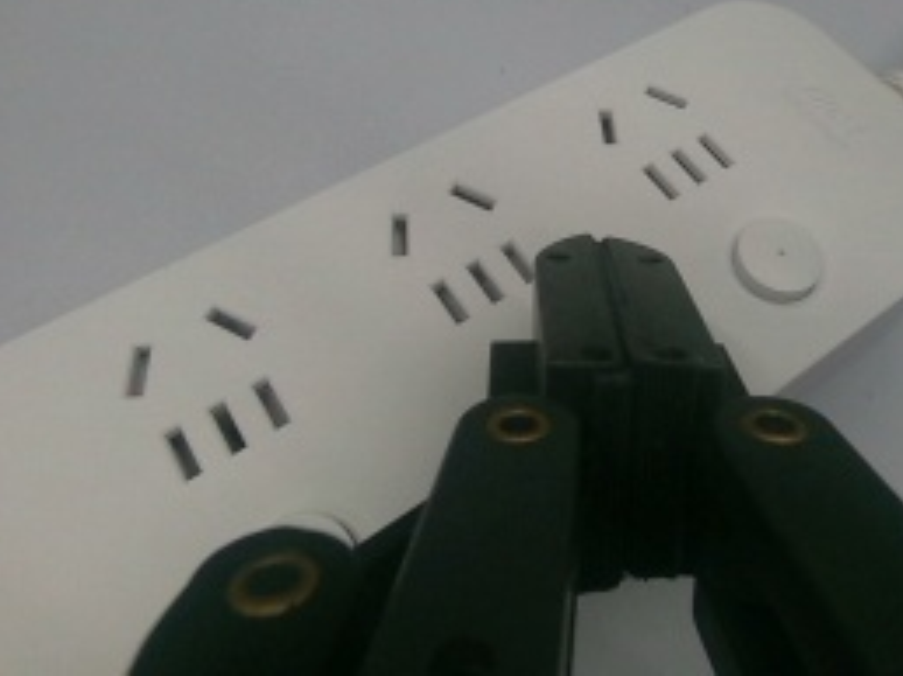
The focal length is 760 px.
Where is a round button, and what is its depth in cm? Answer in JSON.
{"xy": [778, 257], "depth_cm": 12.1}
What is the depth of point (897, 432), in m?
0.143
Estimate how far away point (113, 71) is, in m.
0.172
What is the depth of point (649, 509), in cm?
7.7
